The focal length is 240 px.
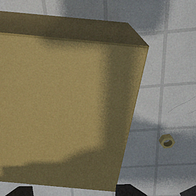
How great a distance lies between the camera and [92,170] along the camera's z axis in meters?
0.13

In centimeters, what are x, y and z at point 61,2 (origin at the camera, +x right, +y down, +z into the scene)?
(-2.2, -5.7, 14.3)

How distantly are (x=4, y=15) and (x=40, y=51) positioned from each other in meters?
0.05

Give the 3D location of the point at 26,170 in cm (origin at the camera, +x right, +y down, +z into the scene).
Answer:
(-4.0, 4.0, 12.9)

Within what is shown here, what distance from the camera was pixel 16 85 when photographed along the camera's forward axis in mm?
106

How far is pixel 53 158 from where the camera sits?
0.413 feet

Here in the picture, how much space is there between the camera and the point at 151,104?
0.18m

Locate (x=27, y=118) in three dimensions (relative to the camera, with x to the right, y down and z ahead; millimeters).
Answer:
(-34, 10, 114)

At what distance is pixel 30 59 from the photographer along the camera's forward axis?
10.0 centimetres

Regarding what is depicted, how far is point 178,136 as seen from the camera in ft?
0.63

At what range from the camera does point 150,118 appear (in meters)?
0.18

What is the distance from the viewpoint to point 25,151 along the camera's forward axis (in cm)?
12.3

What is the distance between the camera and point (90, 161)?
0.13 meters
